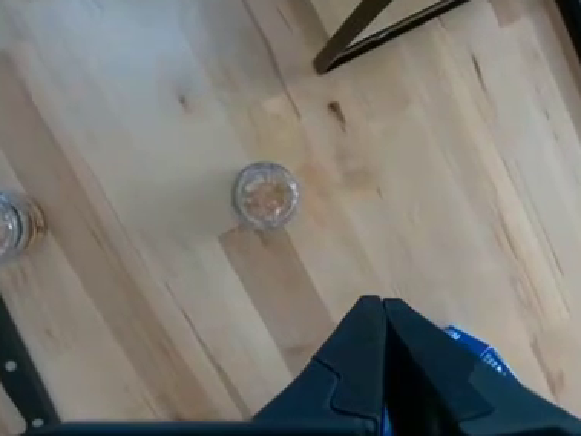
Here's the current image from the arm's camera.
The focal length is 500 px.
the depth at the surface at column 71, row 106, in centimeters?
around 32.1 centimeters

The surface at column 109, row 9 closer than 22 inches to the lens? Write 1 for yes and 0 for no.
1

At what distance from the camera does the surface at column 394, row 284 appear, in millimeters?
around 359 millimeters

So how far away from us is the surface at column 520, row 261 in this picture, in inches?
around 14.8 inches

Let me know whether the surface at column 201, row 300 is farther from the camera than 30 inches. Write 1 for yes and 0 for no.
0

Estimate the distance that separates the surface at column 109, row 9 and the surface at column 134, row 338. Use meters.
around 0.209 meters

